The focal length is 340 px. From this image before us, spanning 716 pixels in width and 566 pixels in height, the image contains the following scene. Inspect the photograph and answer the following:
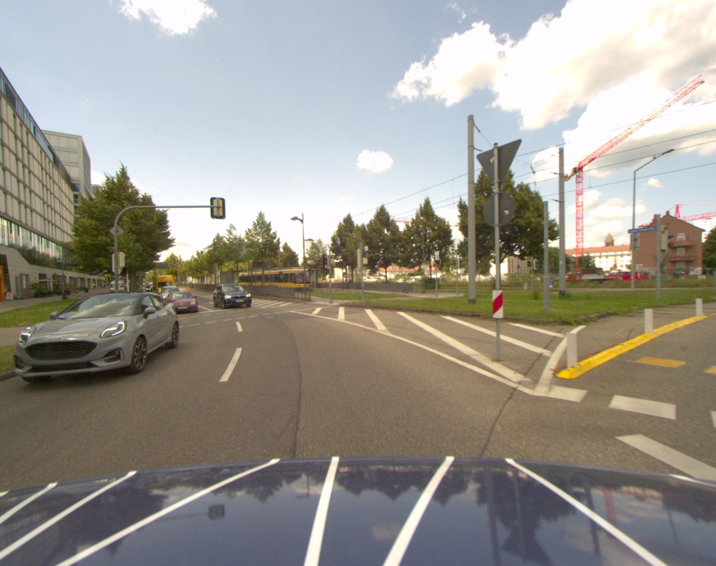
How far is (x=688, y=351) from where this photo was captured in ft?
22.2

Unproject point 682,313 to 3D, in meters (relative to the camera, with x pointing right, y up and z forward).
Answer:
(11.63, -1.12, 13.05)

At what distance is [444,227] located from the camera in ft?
148

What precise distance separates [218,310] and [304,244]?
7741 millimetres

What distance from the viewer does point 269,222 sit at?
111 ft

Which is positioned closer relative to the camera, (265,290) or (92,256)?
(92,256)

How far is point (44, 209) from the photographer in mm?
55122

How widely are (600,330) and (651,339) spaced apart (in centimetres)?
183

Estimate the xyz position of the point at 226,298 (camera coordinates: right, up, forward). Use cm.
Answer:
(-838, -98, 2084)

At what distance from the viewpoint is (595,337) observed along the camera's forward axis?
8.38 m

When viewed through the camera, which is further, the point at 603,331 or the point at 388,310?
the point at 388,310

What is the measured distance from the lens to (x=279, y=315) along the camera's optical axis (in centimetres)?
1642

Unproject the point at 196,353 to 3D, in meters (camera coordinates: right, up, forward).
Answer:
(-4.18, -1.80, 8.36)

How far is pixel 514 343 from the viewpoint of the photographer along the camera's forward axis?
7978 mm

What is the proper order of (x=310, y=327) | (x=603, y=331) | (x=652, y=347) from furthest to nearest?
(x=310, y=327) > (x=603, y=331) > (x=652, y=347)

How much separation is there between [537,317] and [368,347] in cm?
583

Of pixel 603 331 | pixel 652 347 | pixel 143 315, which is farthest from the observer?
pixel 603 331

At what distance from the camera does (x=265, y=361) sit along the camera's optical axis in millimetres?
7187

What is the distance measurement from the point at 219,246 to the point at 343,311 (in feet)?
127

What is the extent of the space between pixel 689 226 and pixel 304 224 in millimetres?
81689

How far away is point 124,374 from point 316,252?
42874 mm

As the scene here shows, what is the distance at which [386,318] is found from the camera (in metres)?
13.5

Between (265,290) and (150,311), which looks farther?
(265,290)
